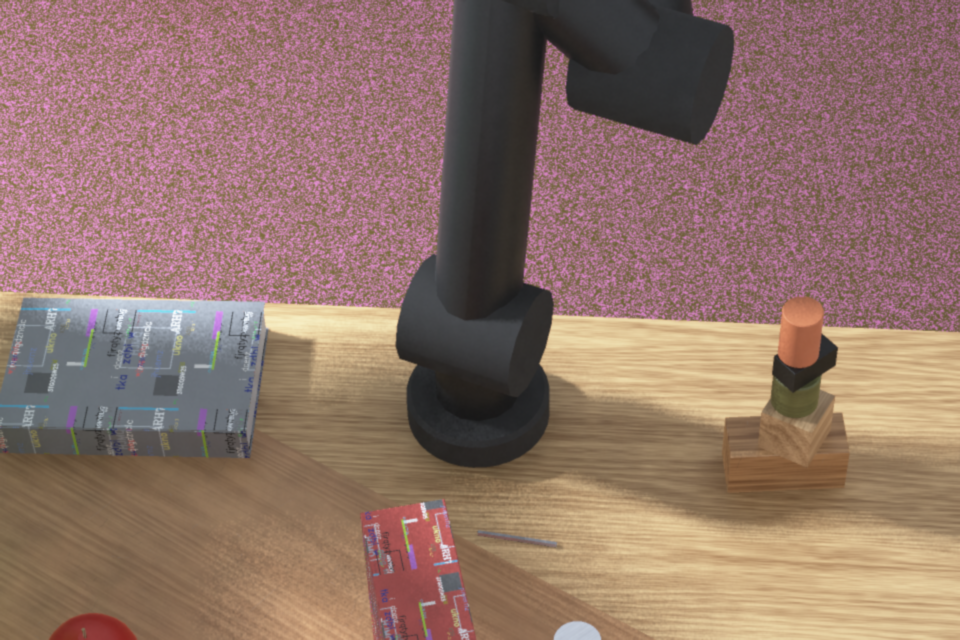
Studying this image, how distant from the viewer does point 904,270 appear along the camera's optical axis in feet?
10.085

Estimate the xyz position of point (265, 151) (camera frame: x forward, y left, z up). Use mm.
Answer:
(3259, 307, 241)

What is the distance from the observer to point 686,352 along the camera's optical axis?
198.6 cm

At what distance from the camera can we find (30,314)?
1.987 meters

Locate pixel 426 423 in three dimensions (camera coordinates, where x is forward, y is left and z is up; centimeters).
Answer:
(189.5, 4.5, -8.6)

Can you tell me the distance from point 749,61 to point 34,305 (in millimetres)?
1620

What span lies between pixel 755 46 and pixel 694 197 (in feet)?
1.090

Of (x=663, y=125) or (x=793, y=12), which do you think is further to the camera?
(x=793, y=12)

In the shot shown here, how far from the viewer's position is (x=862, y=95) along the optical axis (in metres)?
3.306

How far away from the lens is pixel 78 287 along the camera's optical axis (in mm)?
3091

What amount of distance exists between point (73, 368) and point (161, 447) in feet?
0.353

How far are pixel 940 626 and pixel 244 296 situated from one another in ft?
4.845

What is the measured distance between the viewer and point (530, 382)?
1.922 m

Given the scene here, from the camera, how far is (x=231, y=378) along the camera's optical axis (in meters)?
1.932

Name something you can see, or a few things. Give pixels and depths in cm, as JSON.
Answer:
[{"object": "block", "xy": [796, 431], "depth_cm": 181.4}, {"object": "book", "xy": [133, 378], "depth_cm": 193.5}]

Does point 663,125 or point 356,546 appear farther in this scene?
point 356,546

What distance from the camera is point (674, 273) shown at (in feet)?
10.107

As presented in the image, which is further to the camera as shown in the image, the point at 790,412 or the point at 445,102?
the point at 445,102
